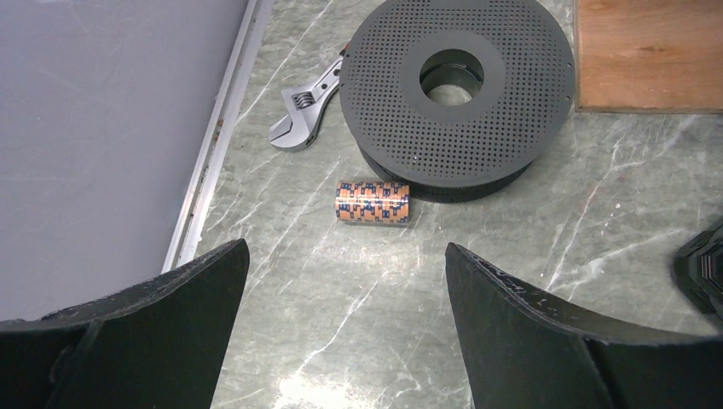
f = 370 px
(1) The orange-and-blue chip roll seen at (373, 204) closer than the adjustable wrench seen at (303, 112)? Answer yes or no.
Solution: yes
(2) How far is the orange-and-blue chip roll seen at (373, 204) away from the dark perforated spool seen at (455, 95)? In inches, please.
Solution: 6.0
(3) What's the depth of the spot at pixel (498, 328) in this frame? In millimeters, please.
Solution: 93
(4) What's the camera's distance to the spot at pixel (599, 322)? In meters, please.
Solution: 0.073
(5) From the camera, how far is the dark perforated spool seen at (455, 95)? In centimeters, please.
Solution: 38.2
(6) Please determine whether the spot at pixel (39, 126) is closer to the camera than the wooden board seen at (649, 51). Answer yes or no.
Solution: yes
